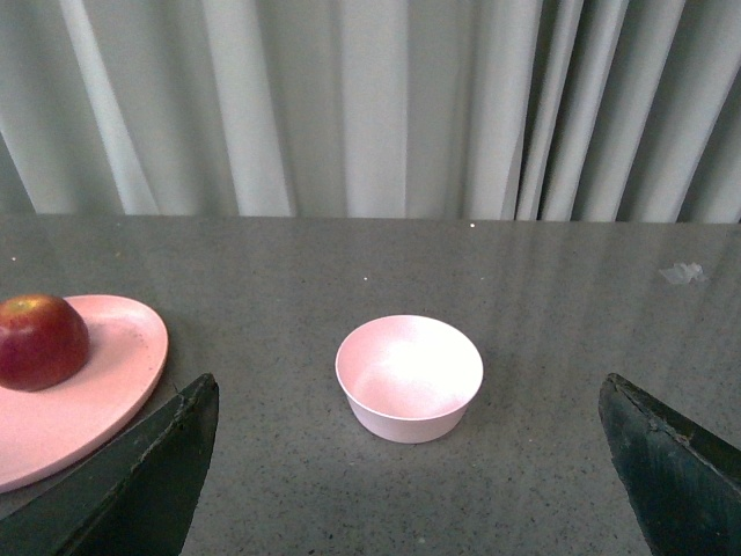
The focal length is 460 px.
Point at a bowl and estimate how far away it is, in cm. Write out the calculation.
Location: (410, 371)
Edge pixels: (345, 339), (464, 410)
Span in pixels = sqrt((464 - 345)**2 + (410 - 339)**2) = 139 px
Real span ~ 12.0 cm
Distance = focal length * real span / span in pixels = 460 * 12.0 / 139 = 39.7 cm
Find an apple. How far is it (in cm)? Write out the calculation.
Location: (44, 338)
Edge pixels: (45, 294), (45, 387)
Span in pixels = 387 - 294 = 93 px
Real span ~ 8.4 cm
Distance = focal length * real span / span in pixels = 460 * 8.4 / 93 = 41.5 cm
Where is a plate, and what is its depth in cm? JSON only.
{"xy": [58, 423], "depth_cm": 38.5}
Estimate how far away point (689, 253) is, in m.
0.640
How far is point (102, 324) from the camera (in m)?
0.491
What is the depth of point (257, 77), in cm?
62.5
